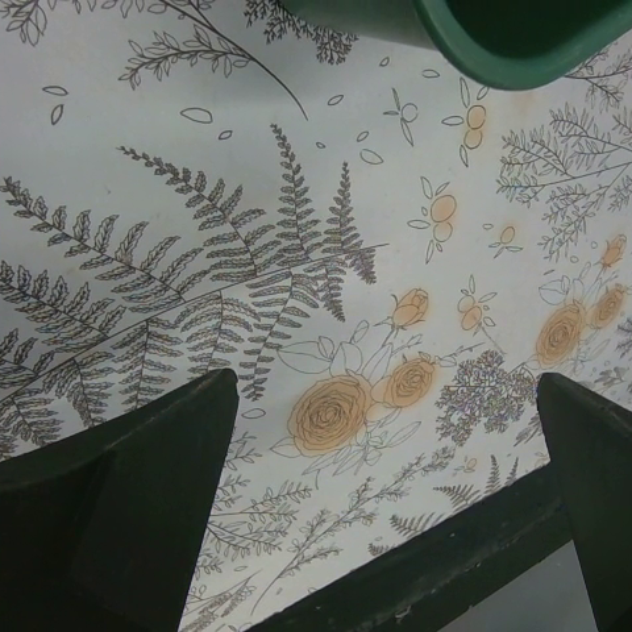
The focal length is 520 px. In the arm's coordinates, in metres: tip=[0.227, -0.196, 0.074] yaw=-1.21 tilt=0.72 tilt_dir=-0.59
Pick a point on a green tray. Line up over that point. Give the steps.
Green tray: at (511, 45)
Spot straight below the gripper: (297, 309)
Gap right in the picture ≈ 0.012 m
Gap up in the picture ≈ 0.086 m
Picture right, in the arm's axes = (cos(yaw), sin(yaw)) = (cos(-1.21), sin(-1.21)) = (0.353, -0.936)
Picture up, in the arm's axes = (-sin(yaw), cos(yaw)) = (0.936, 0.353)
Move = gap right × picture right + gap up × picture up = 0.012 × (0.353, -0.936) + 0.086 × (0.936, 0.353) = (0.085, 0.019) m
Goal = tip + move = (0.227, -0.196) + (0.085, 0.019) = (0.312, -0.177) m
Length of the move = √(0.085² + 0.019²) = 0.087 m
Lined up before moving (within 0.02 m)? 0.087 ≥ 0.02, so no
